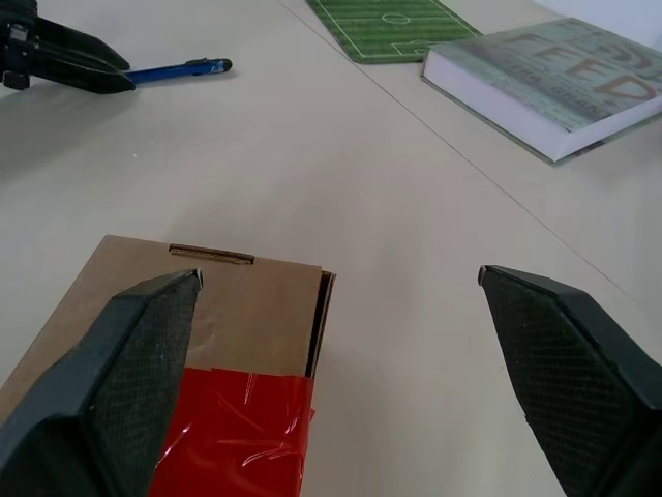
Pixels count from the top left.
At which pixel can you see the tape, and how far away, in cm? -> (x=233, y=436), 11.9 centimetres
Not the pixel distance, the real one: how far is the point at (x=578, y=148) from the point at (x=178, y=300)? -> 36.5 centimetres
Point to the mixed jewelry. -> Not in the image
